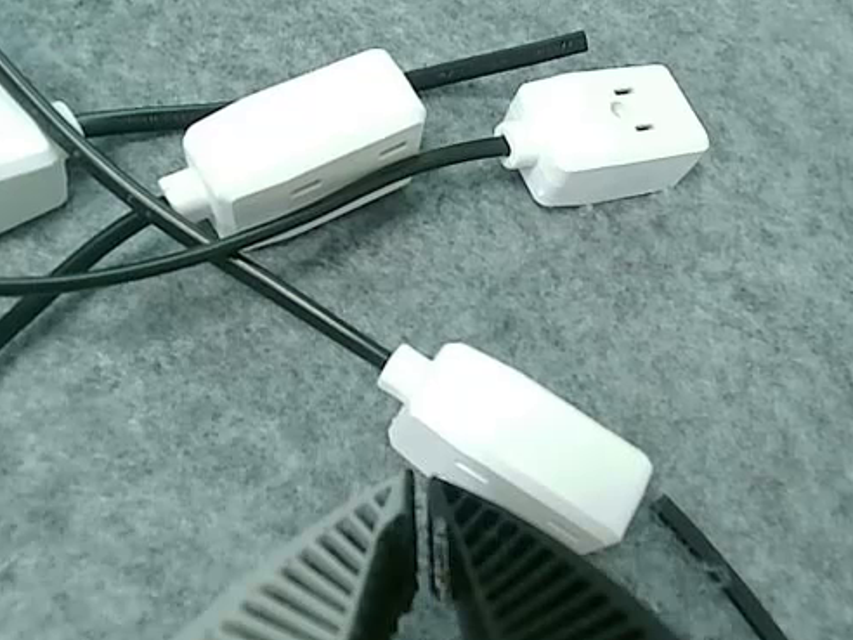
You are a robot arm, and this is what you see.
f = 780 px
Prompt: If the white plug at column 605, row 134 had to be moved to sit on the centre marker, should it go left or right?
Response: left

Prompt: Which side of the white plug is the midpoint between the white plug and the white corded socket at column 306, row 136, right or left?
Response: left

